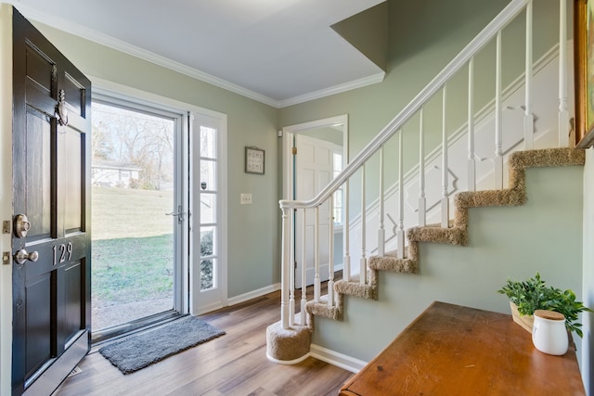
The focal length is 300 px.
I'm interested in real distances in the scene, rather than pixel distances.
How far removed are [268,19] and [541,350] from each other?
2344 mm

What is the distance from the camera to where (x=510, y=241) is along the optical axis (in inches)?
57.8

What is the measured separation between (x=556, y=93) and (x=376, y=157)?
1.43 metres

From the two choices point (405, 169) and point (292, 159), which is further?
point (292, 159)

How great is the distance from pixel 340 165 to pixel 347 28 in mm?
2676

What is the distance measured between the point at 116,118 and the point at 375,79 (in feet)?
8.17

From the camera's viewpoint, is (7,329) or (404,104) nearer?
(7,329)

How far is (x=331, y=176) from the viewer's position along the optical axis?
4586 mm

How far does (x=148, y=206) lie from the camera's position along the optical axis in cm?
279

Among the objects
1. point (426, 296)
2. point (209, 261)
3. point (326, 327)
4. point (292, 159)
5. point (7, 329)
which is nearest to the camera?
point (7, 329)

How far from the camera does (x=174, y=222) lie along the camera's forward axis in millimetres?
2938

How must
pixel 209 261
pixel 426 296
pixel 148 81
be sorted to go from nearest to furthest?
pixel 426 296, pixel 148 81, pixel 209 261

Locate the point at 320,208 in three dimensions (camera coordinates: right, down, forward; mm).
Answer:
(346, 149, 4332)

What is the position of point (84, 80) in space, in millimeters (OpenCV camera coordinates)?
(-1477, -821, 2066)

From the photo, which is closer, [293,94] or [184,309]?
[184,309]

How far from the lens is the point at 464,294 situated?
157cm

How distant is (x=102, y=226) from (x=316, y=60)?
7.81 feet

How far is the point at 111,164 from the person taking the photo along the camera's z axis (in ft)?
8.44

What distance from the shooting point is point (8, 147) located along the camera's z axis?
130 centimetres

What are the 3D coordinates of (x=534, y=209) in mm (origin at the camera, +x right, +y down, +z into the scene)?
(1135, 53, 1420)

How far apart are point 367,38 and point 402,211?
177 centimetres

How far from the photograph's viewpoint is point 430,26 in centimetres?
283

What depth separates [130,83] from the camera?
98.3 inches
